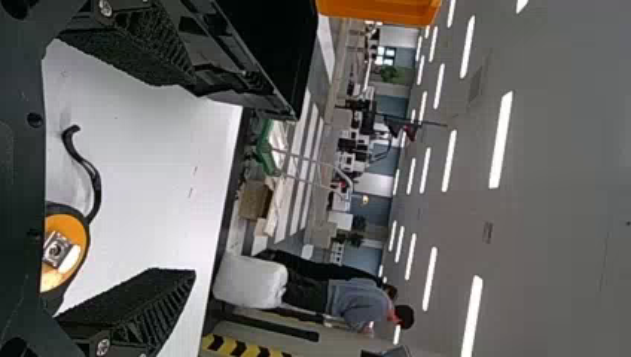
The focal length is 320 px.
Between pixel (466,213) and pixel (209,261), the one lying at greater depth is pixel (466,213).
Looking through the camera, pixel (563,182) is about 2.82 metres away.
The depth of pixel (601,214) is 2.29 metres.
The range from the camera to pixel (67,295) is 0.31 metres.
